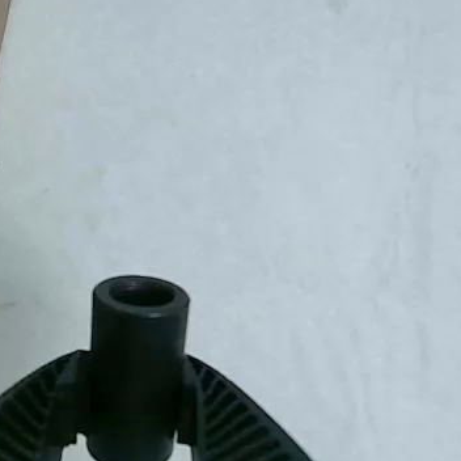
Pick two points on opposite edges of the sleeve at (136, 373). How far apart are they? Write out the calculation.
Physical size ≈ 1.9 cm
Edges: (88, 371), (179, 376)
Size in pixels = sqrt((179 - 88)^2 + (376 - 371)^2) = 91 px
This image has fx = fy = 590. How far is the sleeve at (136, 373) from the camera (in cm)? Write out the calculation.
Depth = focal length * physical size / size in pixels = 590 * 1.9 / 91 = 12.3 cm
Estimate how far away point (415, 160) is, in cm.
21.8
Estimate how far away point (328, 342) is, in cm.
20.0
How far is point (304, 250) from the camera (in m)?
0.207
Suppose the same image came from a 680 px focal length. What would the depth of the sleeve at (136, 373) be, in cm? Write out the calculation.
Depth = focal length * physical size / size in pixels = 680 * 1.9 / 91 = 14.2 cm
